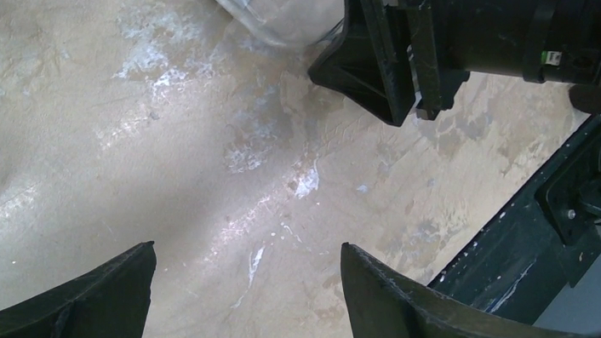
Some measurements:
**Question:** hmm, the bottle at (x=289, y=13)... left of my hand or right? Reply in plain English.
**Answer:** With respect to the fingers, the bottle at (x=289, y=13) is located on the right.

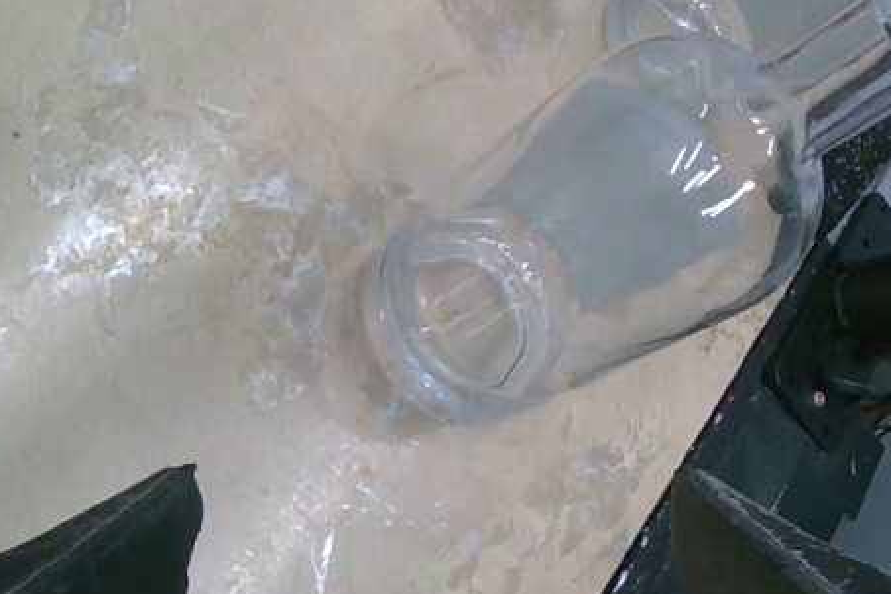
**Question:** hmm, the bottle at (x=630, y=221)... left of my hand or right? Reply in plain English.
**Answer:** With respect to the fingers, the bottle at (x=630, y=221) is located on the right.

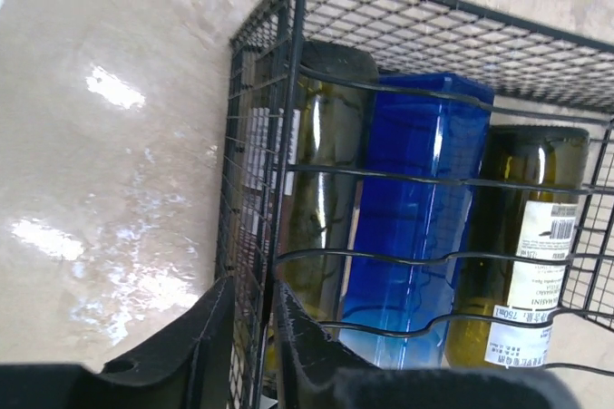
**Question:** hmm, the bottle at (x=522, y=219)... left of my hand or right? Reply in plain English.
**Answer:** With respect to the fingers, the bottle at (x=522, y=219) is located on the right.

